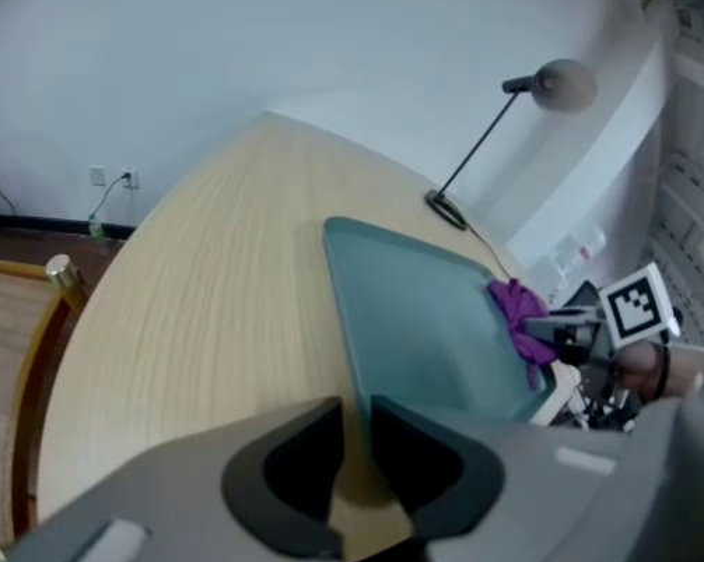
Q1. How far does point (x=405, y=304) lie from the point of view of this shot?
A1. About 18.6 cm.

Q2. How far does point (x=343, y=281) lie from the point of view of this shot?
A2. About 17.3 cm.

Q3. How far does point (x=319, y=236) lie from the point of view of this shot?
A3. About 21.0 cm.

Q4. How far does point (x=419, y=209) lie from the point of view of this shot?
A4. About 46.5 cm.

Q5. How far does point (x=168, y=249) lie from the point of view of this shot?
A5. About 11.8 cm.

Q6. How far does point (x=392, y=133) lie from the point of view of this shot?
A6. About 75.4 cm.

